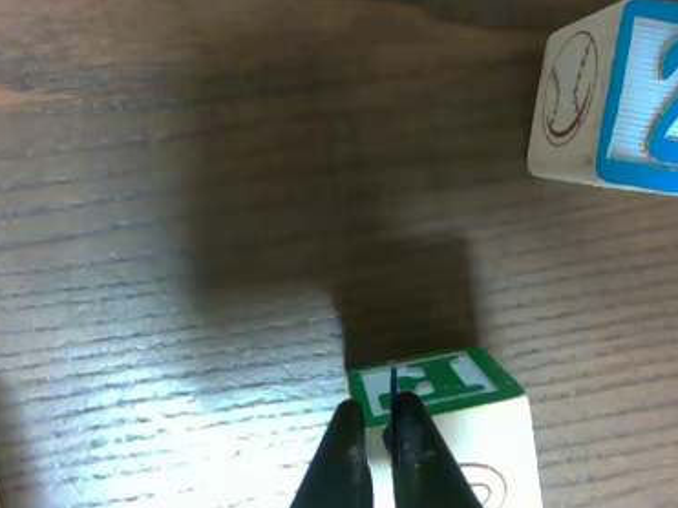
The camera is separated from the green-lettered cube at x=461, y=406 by 10.2 cm.
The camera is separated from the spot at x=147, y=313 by 12.2 cm.
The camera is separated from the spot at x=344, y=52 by 11.6 cm.
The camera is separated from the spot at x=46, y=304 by 12.0 cm.
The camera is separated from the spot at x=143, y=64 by 11.4 cm.
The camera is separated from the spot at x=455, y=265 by 12.5 cm.
